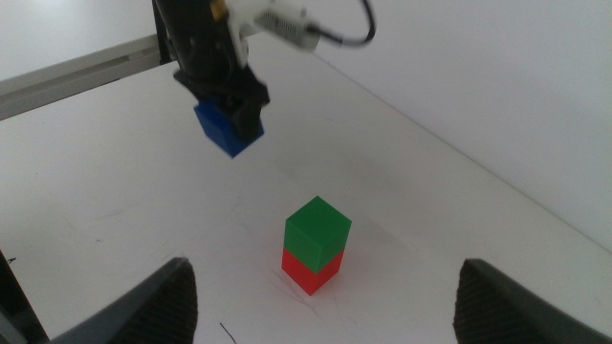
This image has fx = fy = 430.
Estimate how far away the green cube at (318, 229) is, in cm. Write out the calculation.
True size ≈ 6.7 cm
Endpoints: (295, 256), (336, 210)
Size in pixels = √((336 − 295)² + (256 − 210)²) = 62 px
Distance = focal length × true size ÷ size in pixels = 430 × 6.7 ÷ 62 = 46.5 cm
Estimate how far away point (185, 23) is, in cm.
35.3
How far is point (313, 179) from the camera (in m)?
0.623
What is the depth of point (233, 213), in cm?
57.1
